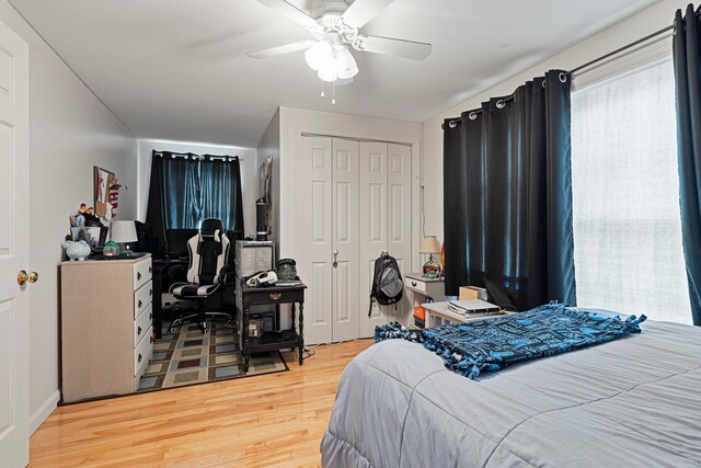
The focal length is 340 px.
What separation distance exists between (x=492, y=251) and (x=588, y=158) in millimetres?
1015

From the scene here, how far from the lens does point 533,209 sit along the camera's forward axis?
8.04 ft

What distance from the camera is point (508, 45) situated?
2377 mm

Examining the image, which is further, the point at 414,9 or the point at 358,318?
the point at 358,318

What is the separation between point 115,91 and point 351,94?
2246mm

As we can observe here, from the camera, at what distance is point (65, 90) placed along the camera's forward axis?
2.63 metres

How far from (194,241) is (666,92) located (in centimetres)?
488

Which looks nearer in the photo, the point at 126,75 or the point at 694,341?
the point at 694,341

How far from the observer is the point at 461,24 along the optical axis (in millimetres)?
2133

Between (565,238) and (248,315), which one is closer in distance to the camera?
(565,238)

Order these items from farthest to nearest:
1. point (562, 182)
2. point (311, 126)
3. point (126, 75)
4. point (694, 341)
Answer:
point (311, 126) → point (126, 75) → point (562, 182) → point (694, 341)

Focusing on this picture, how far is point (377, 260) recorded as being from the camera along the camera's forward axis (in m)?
3.94

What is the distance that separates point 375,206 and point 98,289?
2750 mm

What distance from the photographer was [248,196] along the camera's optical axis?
584cm

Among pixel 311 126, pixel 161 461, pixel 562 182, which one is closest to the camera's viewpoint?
pixel 161 461

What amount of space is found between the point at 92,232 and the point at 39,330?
946 millimetres

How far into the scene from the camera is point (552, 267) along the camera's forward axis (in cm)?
236

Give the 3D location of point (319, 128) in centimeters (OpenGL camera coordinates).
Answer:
(-35, 117, -373)

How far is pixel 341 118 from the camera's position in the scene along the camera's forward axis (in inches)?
151

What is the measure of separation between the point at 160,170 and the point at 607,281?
578 cm

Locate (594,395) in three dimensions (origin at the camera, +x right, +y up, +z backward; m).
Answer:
(0.65, -0.43, -0.90)

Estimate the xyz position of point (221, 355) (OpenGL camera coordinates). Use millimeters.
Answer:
(-1306, -1234, -3402)

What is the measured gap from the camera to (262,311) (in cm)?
365
